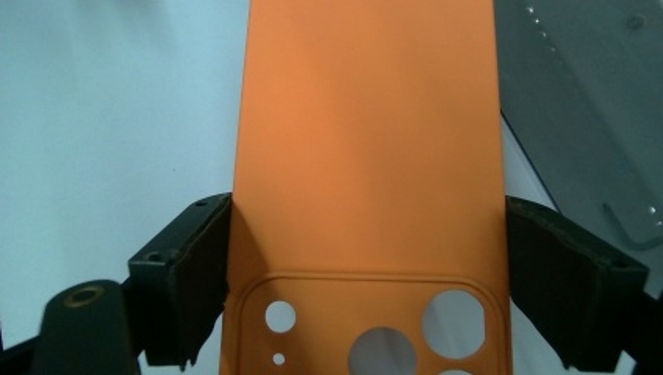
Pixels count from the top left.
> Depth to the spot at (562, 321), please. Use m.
The camera is 0.064 meters from the spot at (562, 321).
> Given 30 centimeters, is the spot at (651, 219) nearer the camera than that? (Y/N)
Y
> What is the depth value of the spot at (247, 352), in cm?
The depth is 7.4 centimeters.
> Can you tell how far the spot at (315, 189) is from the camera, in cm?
It's about 8.2 centimeters away.
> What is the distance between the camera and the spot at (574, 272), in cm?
6.1 centimeters or so.
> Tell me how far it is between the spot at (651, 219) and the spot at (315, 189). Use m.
Roughly 0.152 meters in a straight line.
